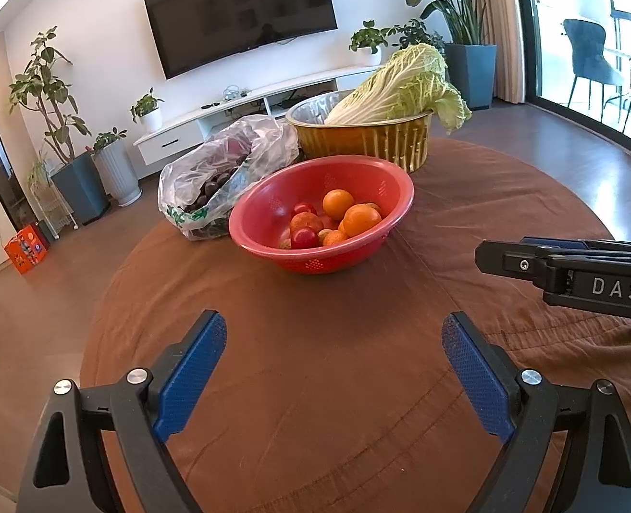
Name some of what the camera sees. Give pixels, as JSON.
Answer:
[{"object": "clear plastic bag", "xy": [217, 176]}, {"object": "red perforated plastic bowl", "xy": [392, 187]}]

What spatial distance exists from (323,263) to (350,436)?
14.7 centimetres

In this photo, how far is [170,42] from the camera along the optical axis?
1557 mm

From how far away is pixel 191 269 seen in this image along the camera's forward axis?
35.6 cm

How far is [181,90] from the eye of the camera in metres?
1.838

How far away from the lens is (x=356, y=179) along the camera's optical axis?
36.2 centimetres

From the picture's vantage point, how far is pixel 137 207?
75.75 inches

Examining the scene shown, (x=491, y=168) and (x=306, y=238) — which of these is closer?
(x=306, y=238)

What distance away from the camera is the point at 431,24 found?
1.635 metres

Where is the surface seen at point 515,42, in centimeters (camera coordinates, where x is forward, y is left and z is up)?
(152.3, -162.9, 173.0)

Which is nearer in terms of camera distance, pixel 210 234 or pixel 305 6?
pixel 210 234

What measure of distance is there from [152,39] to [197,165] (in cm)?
206.1

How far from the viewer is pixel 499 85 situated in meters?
1.940

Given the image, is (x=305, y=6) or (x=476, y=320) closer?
(x=476, y=320)

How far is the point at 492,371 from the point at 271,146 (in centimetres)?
37.1

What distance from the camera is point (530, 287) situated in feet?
0.707

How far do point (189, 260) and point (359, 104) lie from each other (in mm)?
314

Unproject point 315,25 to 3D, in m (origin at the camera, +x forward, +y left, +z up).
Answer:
(1.679, 0.027, 1.664)
